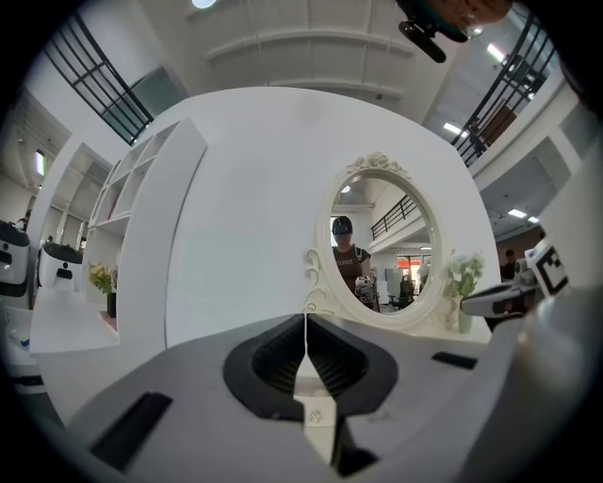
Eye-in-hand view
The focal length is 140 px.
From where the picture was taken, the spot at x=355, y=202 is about 556 mm away.
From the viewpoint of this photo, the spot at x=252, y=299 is 482 mm away.
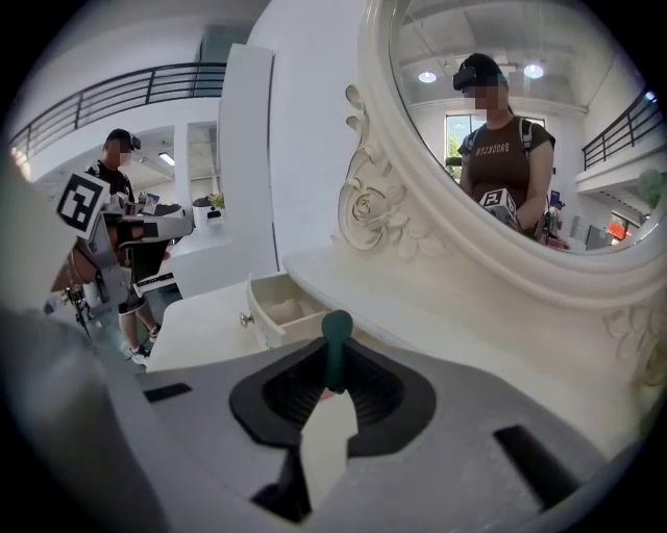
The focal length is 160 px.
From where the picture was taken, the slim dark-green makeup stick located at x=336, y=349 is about 97 mm away.
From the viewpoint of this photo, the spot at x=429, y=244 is 191 mm away.
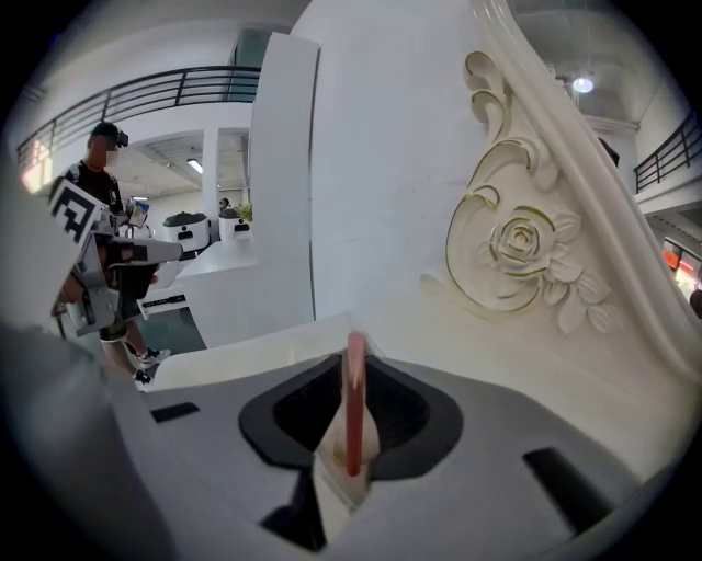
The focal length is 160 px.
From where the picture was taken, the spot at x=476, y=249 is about 154 mm away.
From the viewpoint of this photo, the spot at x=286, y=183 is 607 mm away.
